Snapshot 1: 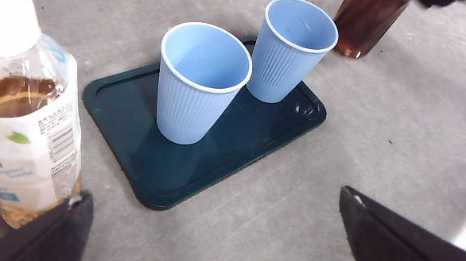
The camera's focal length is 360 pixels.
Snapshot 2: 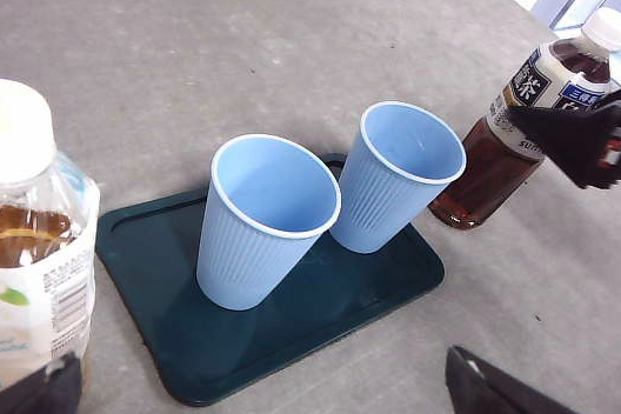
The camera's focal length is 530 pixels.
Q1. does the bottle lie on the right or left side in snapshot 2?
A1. Left

